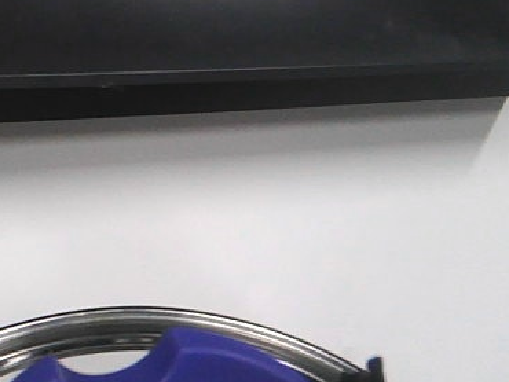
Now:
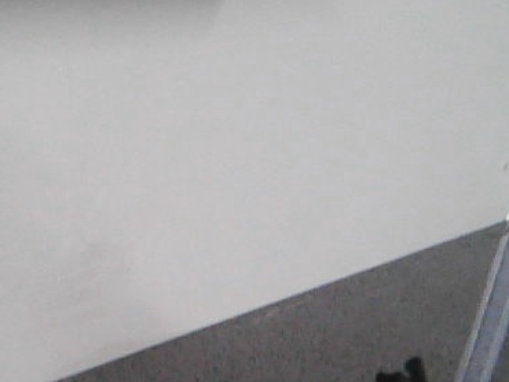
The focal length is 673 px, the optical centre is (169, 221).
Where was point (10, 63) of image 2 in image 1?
[302, 203]
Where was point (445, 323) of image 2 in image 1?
out of view
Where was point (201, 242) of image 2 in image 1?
[436, 354]
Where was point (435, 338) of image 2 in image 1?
out of view
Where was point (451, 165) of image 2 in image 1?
out of view
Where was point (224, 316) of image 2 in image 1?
out of view
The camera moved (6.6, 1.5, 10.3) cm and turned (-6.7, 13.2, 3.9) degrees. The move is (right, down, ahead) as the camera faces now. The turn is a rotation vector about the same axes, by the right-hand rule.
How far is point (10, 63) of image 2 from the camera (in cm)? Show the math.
In image 1: (302, 203)
Lens distortion: small
Without the rotation = (302, 203) rotated by (6.7, -13.2, -3.9) degrees = (142, 121)
Disparity in x = 142 - 10 = 132 px
Pixels from centre = 142 - 169 = -27 px
Depth = (focal length * move right - pixels from centre * move ahead) / disparity = (673 * 6.6 - (-27) * 10.3) / 132 = (4441.8 - (-278.1)) / 132 = 4719.9 / 132 = 35.8 cm
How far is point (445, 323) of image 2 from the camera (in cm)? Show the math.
In image 1: out of view, so can't triangulate
Estimated depth ≈ 54.8 cm
